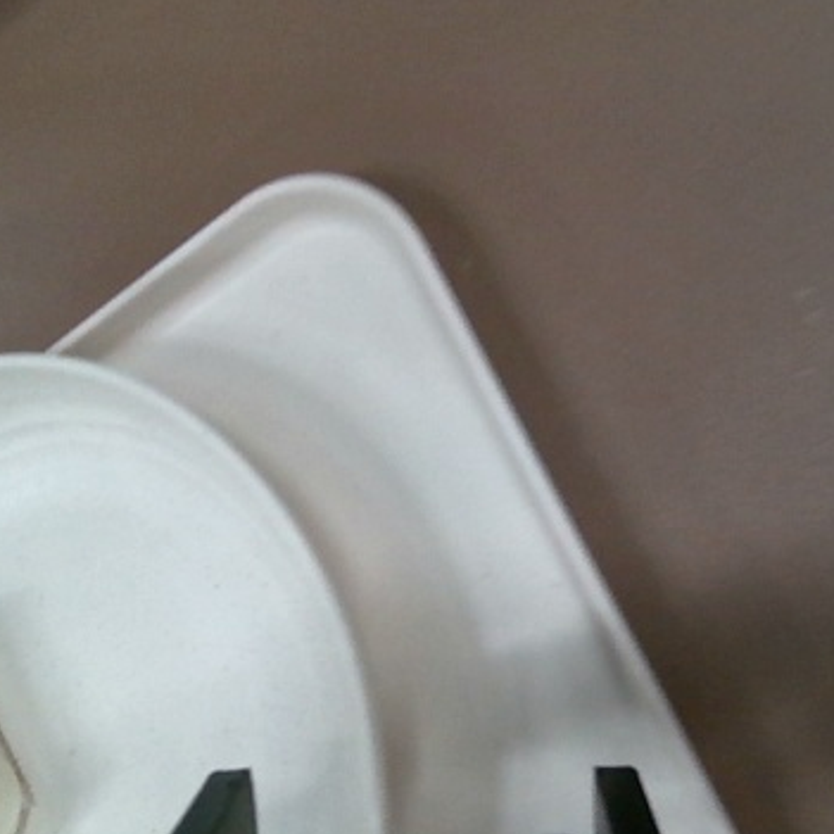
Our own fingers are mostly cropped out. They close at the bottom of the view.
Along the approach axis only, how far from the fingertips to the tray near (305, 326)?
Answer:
around 74 mm
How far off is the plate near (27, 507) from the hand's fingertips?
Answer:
around 145 mm
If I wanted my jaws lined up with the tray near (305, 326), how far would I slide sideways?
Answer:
left: 32 mm
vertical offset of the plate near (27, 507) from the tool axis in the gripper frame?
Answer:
up: 41 mm
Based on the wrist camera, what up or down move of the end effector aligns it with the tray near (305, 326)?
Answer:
up: 88 mm
